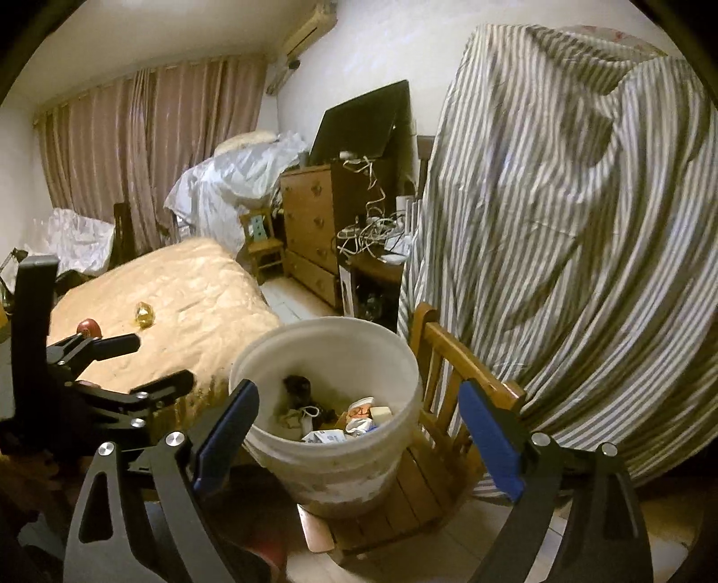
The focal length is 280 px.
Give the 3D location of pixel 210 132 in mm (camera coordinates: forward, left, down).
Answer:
(2086, 1499, -1735)

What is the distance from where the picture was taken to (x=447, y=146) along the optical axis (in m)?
0.615

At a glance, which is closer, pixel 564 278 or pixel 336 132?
pixel 564 278

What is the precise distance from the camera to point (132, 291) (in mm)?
738

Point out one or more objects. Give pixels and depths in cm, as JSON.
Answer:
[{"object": "white bucket", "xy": [323, 330], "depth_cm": 43.2}, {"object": "yellow wrapper", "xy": [145, 314], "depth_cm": 50.8}, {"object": "wooden chair", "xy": [453, 359], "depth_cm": 38.3}]

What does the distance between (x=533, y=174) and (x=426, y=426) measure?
1.860ft

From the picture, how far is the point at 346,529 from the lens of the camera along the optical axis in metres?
0.338

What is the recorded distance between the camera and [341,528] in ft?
1.121

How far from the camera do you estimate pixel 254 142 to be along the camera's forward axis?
82.09 inches

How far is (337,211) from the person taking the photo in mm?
1283

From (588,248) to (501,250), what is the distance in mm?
209

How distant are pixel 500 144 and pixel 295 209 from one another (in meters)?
1.418

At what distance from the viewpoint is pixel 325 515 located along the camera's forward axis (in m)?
0.346

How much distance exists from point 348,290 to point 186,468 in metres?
1.288

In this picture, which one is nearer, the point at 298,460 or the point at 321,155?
the point at 298,460

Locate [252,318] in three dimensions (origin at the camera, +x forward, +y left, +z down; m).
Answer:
(0.504, 0.203, 0.029)

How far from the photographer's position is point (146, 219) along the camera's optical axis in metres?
1.968

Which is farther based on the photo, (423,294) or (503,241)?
(423,294)
